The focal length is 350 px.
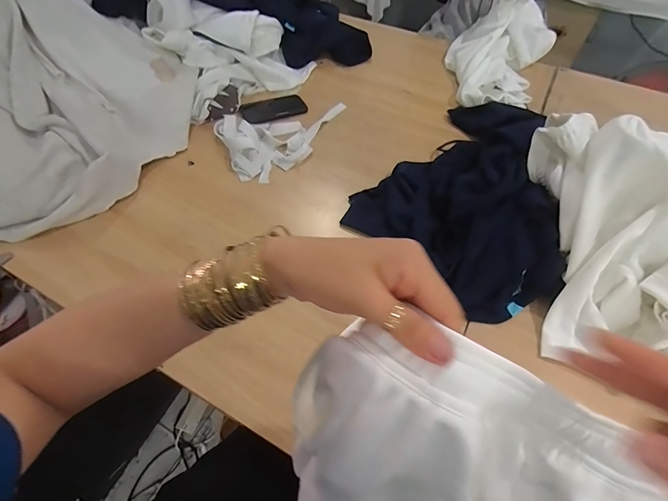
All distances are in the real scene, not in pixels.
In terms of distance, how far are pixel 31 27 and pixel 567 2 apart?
77.64 inches

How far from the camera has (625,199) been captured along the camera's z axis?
1.530 feet

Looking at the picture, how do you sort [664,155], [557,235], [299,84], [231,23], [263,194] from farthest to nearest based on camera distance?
1. [299,84]
2. [231,23]
3. [263,194]
4. [557,235]
5. [664,155]

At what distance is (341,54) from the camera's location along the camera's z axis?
38.48 inches

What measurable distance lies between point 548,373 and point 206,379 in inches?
18.33

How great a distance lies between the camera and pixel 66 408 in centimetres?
25.7

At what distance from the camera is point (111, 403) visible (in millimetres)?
972

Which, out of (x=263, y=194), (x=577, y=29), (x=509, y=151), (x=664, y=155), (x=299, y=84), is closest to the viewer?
(x=664, y=155)

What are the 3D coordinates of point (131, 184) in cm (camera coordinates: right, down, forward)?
(-37.3, -12.2, 64.9)

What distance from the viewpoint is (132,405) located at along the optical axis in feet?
3.35

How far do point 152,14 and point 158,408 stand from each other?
3.485ft

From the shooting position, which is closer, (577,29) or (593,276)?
(593,276)

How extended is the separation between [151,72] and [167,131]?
134 mm

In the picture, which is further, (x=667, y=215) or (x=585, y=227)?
(x=585, y=227)

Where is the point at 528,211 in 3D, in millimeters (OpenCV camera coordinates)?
(290, -58, 524)

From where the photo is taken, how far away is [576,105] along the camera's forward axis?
2.928ft

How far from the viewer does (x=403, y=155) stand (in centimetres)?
73.8

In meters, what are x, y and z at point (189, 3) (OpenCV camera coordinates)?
(-0.310, -0.529, 0.753)

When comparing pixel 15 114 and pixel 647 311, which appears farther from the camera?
pixel 15 114

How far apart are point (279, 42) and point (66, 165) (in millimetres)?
605

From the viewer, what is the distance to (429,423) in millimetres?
195

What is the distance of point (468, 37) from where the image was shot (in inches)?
39.10

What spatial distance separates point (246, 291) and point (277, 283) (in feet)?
0.07
